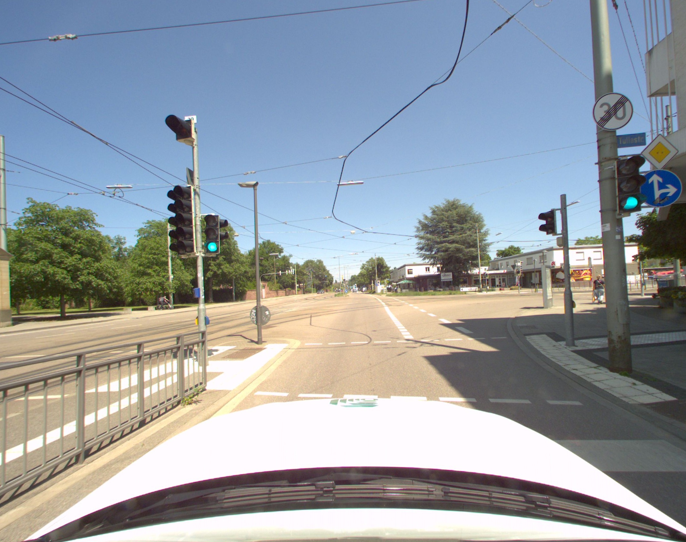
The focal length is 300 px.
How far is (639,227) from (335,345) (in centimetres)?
1246

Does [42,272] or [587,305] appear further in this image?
[42,272]

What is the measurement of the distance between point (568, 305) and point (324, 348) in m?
5.92

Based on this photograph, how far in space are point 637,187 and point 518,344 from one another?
13.5ft

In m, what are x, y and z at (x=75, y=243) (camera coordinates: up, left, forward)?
(2.08, 21.16, 24.23)

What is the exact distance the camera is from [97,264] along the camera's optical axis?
2462 centimetres

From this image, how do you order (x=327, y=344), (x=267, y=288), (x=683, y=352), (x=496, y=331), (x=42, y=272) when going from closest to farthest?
(x=683, y=352), (x=327, y=344), (x=496, y=331), (x=42, y=272), (x=267, y=288)

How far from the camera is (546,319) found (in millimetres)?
10977

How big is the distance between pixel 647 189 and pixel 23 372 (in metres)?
12.3

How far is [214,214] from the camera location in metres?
6.54

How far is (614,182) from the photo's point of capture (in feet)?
15.1

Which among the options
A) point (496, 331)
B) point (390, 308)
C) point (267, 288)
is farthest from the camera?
point (267, 288)

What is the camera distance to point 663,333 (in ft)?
22.3

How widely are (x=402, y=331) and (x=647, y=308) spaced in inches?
398

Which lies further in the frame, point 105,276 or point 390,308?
point 105,276

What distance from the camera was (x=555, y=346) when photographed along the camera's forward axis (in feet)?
21.7

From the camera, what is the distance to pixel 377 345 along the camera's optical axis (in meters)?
7.85

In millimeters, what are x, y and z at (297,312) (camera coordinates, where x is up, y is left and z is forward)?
(-2904, 3121, 20714)

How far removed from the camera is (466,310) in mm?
16583

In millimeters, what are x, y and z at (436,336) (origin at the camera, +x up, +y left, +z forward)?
(-1948, -2820, 8755)

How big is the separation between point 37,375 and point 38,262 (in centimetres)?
2417

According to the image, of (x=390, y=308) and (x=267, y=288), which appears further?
(x=267, y=288)

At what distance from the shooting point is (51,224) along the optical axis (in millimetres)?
23840
